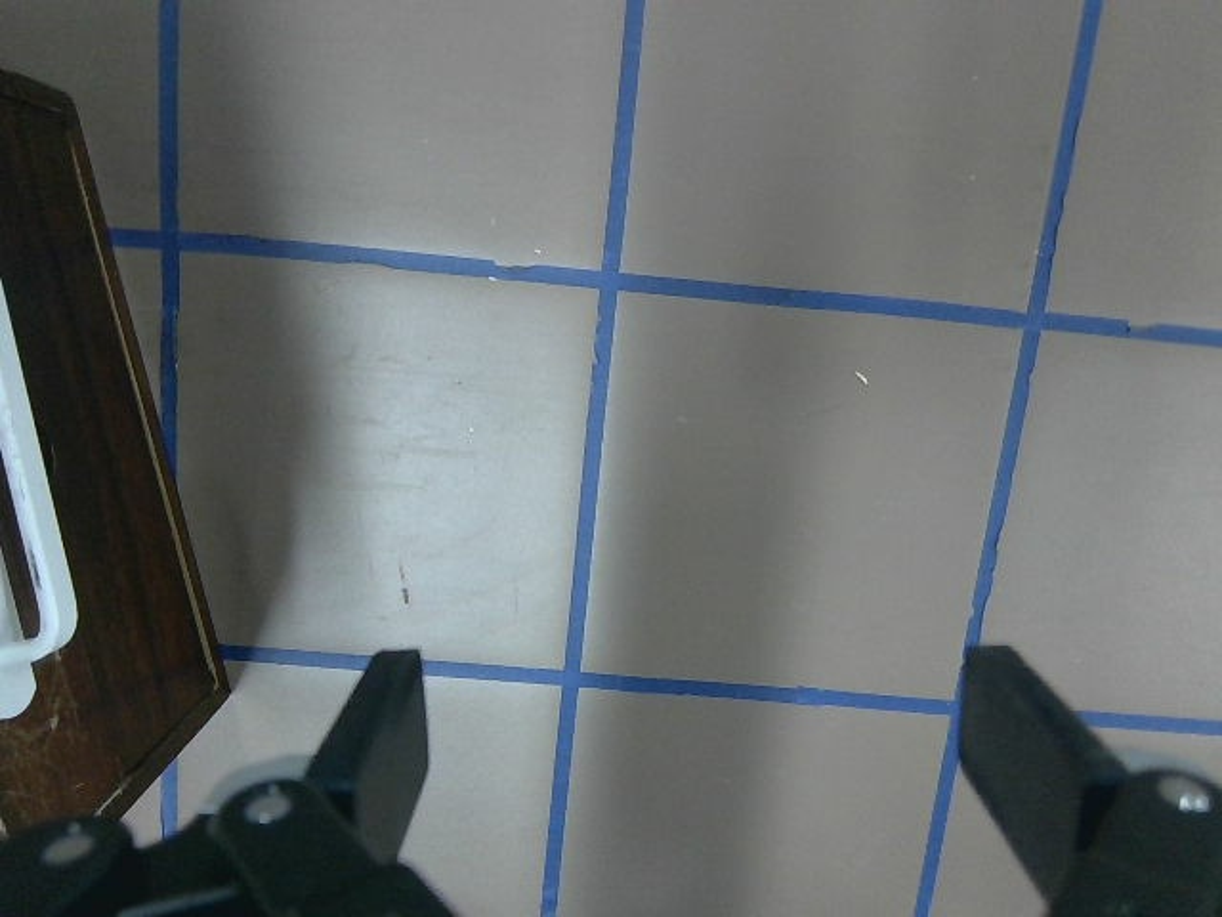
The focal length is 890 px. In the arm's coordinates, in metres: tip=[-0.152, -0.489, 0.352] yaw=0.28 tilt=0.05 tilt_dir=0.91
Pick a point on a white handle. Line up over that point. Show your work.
White handle: at (20, 438)
Going straight down, the gripper lands at: (636, 416)
Gap right in the image ~ -0.232 m
Gap up in the image ~ 0.018 m, ignoring height (the point only appears below the landing spot because of the viewpoint)
Image right, in the arm's axes = (cos(yaw), sin(yaw)) = (cos(0.28), sin(0.28)) = (0.961, 0.276)
Image up, in the arm's axes = (-sin(yaw), cos(yaw)) = (-0.276, 0.961)
Move = gap right * image right + gap up * image up = -0.232 * (0.961, 0.276) + 0.018 * (-0.276, 0.961) = (-0.228, -0.047) m
New position = tip + move = (-0.152, -0.489) + (-0.228, -0.047) = (-0.380, -0.536) m
Distance to move = sqrt((-0.228)**2 + (-0.047)**2) = 0.233 m
Already lined up (within 0.02 m)? 0.233 >= 0.02, so no
